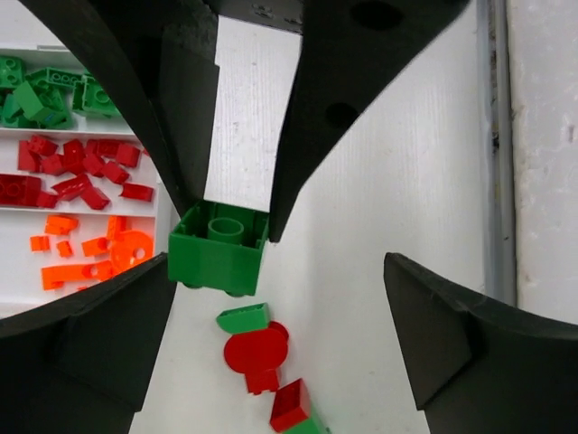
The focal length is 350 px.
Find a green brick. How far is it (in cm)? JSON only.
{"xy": [249, 318], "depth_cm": 33.8}
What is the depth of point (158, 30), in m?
0.086
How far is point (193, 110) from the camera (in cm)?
12.2
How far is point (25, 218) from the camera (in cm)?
37.6
